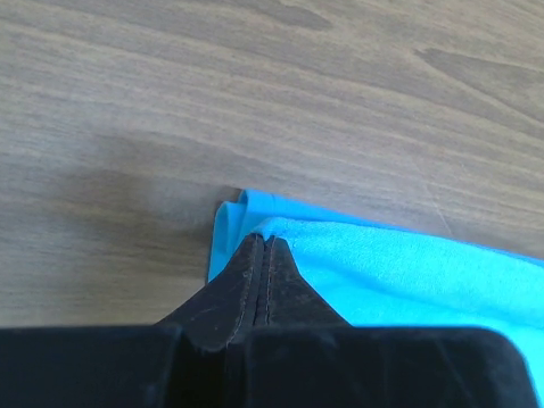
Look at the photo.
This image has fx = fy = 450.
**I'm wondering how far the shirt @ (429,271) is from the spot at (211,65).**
13.7 centimetres.

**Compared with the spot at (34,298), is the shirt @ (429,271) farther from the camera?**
Yes.

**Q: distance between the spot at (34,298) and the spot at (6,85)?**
7.9 centimetres.

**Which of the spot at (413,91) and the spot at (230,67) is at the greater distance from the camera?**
The spot at (413,91).

